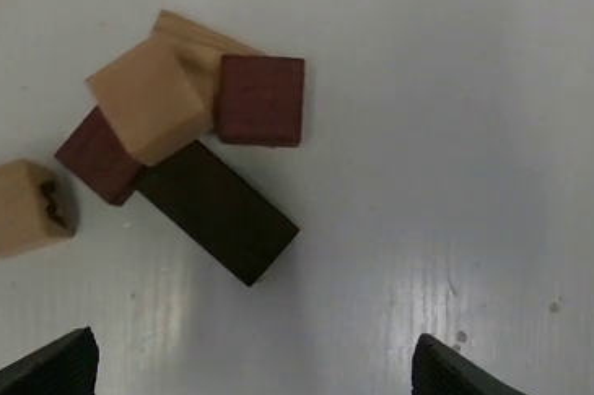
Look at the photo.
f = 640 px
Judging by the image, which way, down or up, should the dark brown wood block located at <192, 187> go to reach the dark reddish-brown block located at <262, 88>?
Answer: up
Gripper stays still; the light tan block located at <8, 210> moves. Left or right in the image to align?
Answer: right
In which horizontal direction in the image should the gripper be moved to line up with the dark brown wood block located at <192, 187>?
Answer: left
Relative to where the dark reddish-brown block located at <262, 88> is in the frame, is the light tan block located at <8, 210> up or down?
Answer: down
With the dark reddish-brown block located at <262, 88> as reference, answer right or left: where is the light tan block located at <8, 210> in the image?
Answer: left
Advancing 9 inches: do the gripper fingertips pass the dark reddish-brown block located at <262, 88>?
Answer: yes
